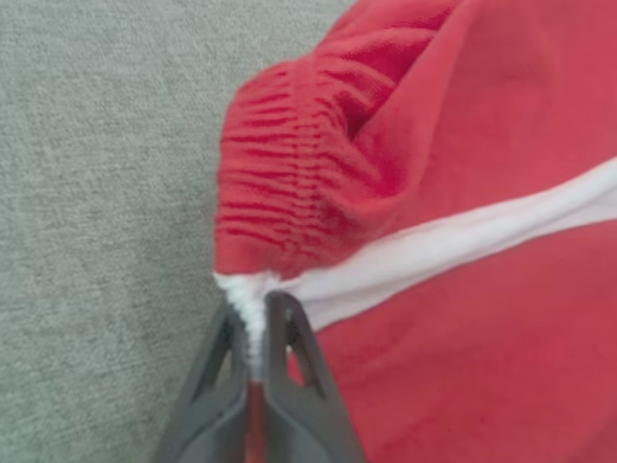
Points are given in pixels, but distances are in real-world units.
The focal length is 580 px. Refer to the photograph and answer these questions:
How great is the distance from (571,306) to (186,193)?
0.107 metres

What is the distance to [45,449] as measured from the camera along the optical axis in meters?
0.099

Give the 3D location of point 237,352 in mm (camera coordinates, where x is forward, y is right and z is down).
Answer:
(89, -11, 19)

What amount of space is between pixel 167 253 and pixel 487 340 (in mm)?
80

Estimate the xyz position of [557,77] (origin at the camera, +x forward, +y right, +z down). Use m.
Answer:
(0.156, 0.062, -0.038)

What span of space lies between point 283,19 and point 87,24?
8.0 centimetres

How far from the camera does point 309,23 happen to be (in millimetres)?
237

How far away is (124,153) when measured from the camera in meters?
0.150

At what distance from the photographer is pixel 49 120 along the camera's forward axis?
0.146m

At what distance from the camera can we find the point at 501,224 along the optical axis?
0.151 meters

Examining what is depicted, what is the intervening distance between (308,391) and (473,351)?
0.071 meters

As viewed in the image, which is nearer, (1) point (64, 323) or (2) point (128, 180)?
(1) point (64, 323)

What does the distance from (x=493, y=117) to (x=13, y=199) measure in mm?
115

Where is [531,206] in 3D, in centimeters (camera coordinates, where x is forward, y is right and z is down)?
(15.6, 5.7, -0.6)

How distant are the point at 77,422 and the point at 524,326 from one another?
0.109 meters

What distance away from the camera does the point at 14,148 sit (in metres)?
0.136

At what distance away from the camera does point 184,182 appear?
15.3 centimetres

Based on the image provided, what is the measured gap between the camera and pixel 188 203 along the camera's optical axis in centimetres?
15.0

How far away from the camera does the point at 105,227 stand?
133mm
